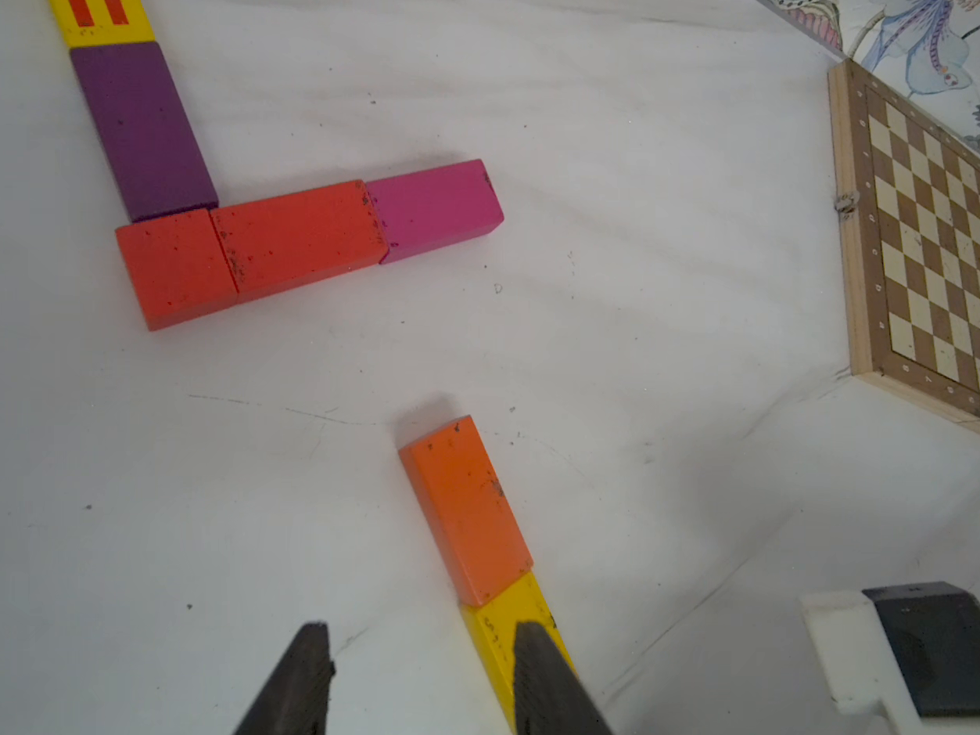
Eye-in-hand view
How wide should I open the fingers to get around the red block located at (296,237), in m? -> 0.03
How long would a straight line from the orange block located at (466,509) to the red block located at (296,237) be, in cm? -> 11
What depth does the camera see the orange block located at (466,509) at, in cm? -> 19
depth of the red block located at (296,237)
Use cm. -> 19
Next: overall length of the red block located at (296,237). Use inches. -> 2
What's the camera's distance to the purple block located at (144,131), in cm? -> 18
